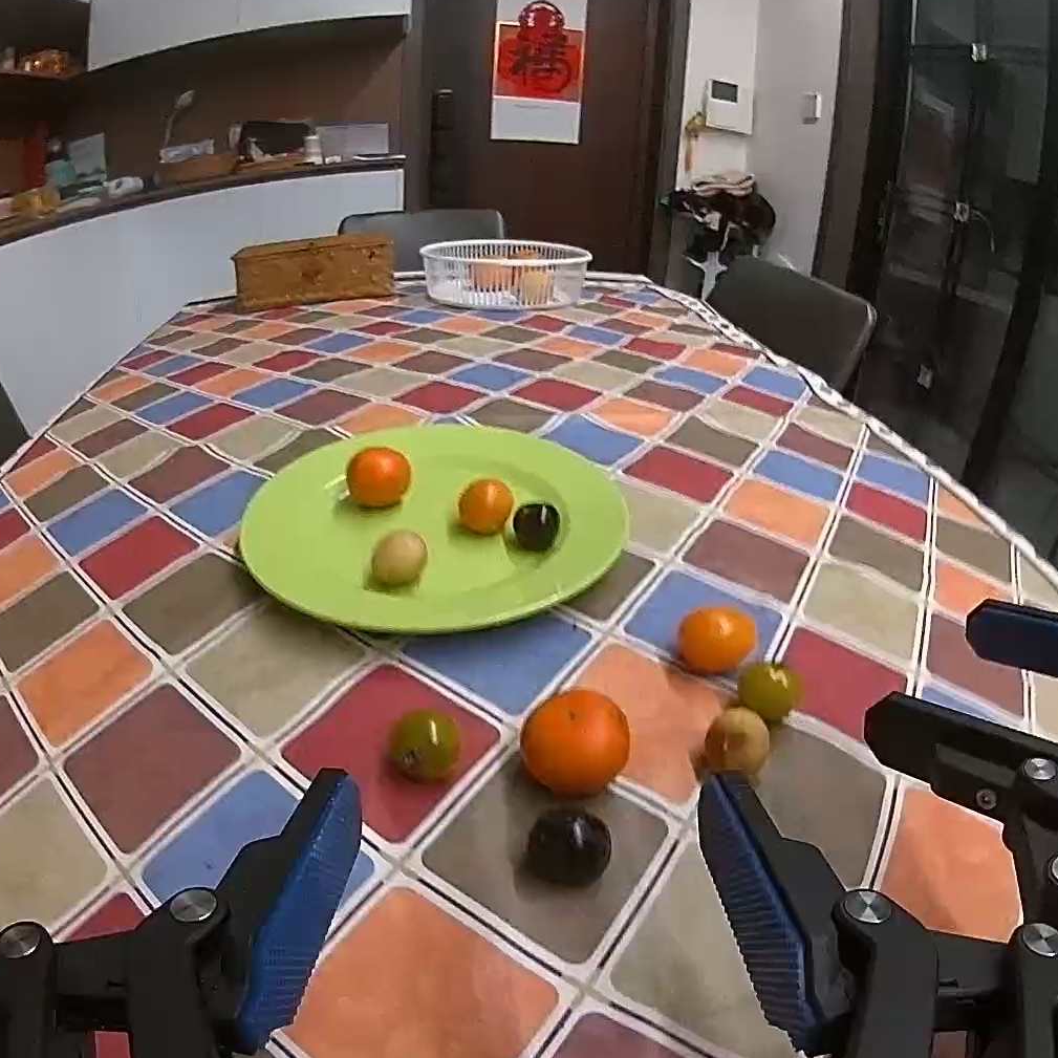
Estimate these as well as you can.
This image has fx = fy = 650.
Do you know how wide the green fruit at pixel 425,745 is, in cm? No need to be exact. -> 3 centimetres
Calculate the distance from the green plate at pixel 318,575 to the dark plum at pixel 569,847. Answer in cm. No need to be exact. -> 19 centimetres
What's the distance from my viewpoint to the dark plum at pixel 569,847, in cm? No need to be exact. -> 20 centimetres
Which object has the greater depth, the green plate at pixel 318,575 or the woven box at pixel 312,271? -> the woven box
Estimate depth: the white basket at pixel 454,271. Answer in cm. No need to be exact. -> 81 centimetres
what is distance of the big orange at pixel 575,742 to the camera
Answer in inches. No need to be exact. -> 9 inches
